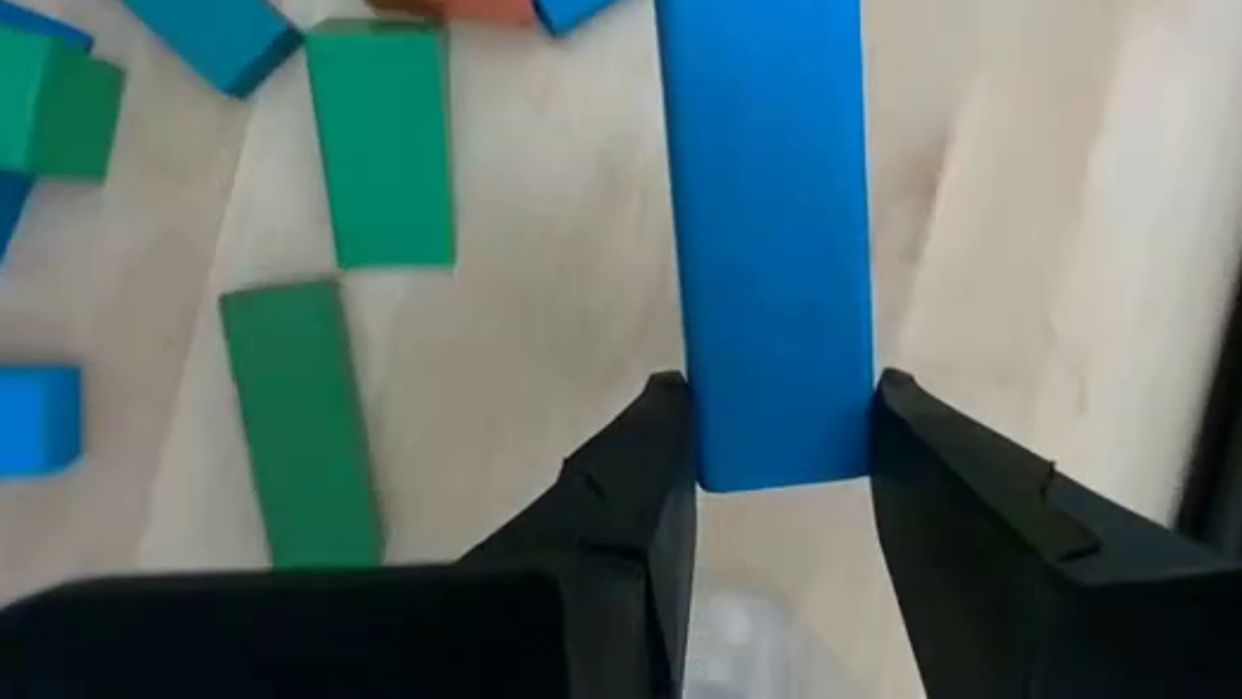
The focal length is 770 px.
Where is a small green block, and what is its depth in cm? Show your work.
Pixel: (36, 93)
Edges: (16, 169), (41, 34)
Apparent size = sqrt((41 - 16)^2 + (169 - 34)^2) = 137 px
Physical size: about 2.9 cm
Distance from the camera = focal length * physical size / apparent size = 770 * 2.9 / 137 = 16.3 cm
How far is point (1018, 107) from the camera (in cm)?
23.5
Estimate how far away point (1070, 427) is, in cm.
24.2
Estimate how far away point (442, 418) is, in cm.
20.6
